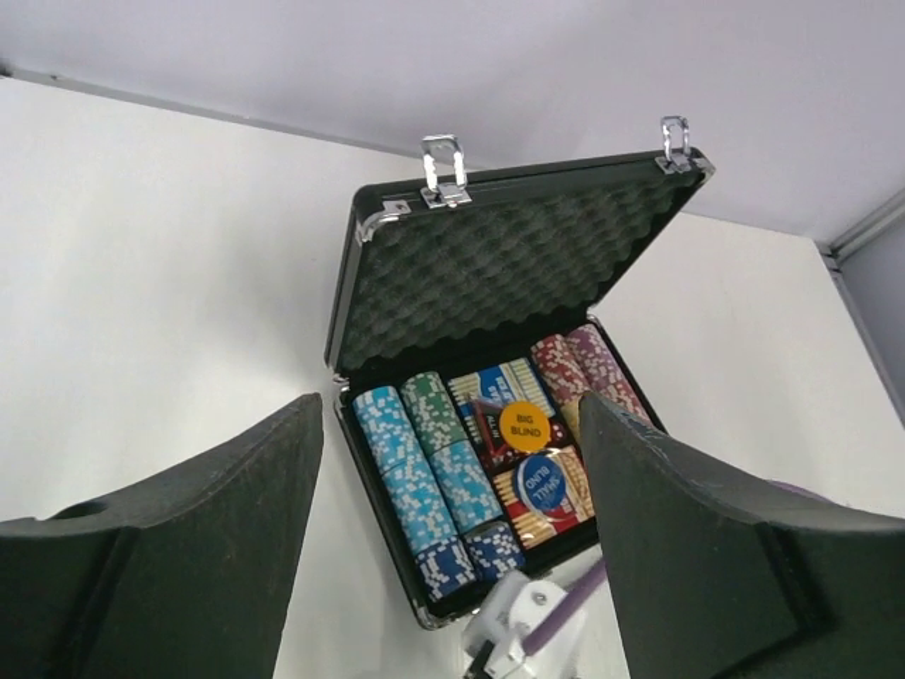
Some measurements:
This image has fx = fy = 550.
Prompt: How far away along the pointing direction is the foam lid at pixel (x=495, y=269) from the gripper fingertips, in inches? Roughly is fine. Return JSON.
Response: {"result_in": 10}

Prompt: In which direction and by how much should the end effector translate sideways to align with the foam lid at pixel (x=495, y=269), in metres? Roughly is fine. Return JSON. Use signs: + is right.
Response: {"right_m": 0.03}

